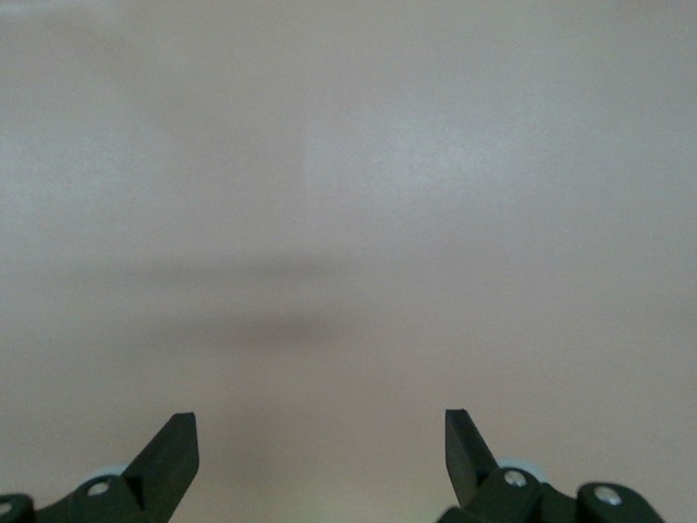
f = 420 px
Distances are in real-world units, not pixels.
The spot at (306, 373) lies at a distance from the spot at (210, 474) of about 242mm.
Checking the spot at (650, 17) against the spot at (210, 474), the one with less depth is the spot at (650, 17).
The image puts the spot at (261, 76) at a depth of 603mm.
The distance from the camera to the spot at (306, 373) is 663mm.
